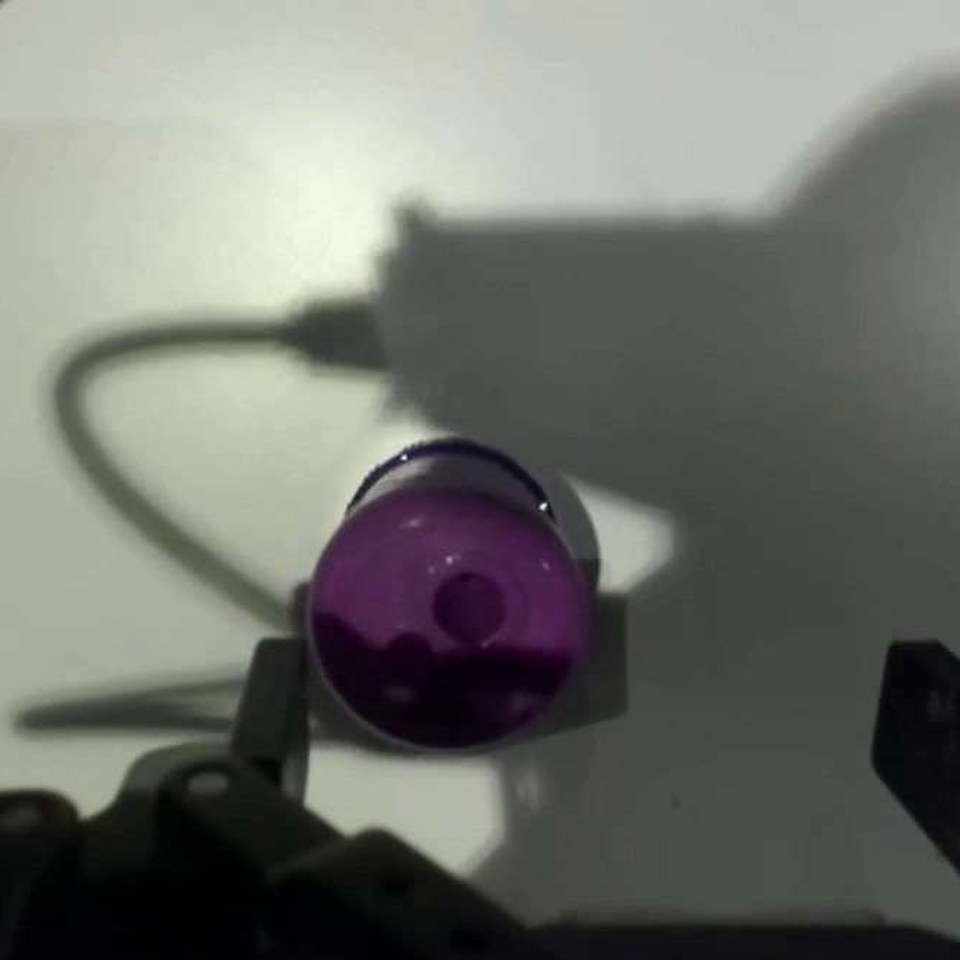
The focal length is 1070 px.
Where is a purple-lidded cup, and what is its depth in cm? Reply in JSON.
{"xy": [445, 586], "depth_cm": 16.5}
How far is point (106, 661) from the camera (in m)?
0.233
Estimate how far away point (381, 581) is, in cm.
16.6
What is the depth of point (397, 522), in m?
0.164
